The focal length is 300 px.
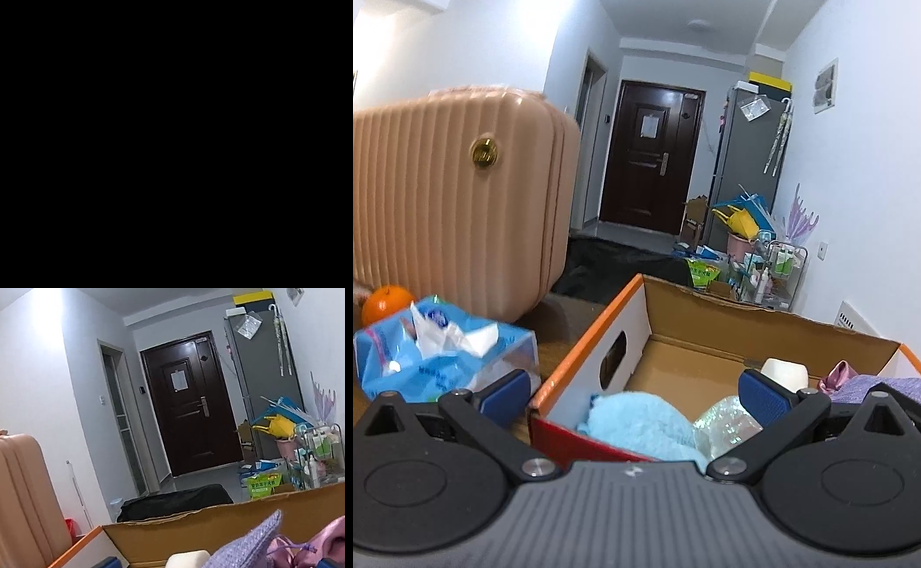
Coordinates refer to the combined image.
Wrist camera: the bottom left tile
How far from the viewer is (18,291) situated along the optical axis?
103.53 inches

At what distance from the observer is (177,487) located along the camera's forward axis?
4261 millimetres

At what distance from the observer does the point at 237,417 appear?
4498mm

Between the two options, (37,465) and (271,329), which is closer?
(37,465)

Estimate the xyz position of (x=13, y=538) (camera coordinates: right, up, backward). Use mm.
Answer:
(-221, -134, -342)

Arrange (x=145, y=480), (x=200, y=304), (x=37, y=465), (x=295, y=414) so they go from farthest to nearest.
(x=200, y=304), (x=145, y=480), (x=295, y=414), (x=37, y=465)

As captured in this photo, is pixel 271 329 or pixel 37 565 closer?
pixel 37 565

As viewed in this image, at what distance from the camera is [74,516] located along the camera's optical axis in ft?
9.019

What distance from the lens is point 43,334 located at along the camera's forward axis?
8.775 feet

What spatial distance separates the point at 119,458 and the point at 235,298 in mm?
2130

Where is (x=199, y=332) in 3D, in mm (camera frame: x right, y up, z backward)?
(370, 1498, -4489)

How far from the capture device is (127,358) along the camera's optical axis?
424.3 centimetres

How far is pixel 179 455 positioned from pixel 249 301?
2.707m

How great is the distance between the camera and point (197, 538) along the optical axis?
1.125ft

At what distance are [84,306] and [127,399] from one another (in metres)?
1.424

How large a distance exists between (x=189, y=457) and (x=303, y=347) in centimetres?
294.3

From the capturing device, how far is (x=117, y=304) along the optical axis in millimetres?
3961
